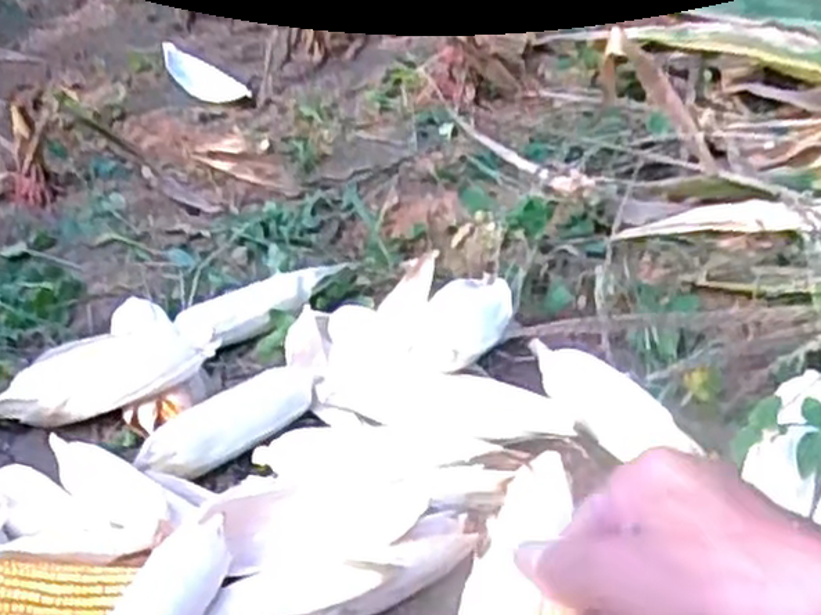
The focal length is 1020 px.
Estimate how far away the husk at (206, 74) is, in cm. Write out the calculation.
Edges: (161, 49), (251, 98)
Actual size ≈ 16.2 cm
Size in the image = sqrt((251 - 161)^2 + (98 - 49)^2) = 102 px
Depth = focal length * actual size / size in the image = 1020 * 16.2 / 102 = 162.0 cm
